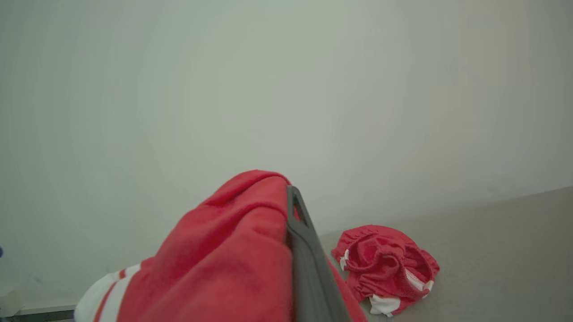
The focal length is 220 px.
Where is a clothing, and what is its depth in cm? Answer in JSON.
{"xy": [392, 269], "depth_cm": 27.8}
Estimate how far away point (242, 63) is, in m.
0.649
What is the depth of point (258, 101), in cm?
67.9
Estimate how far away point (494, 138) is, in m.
0.762
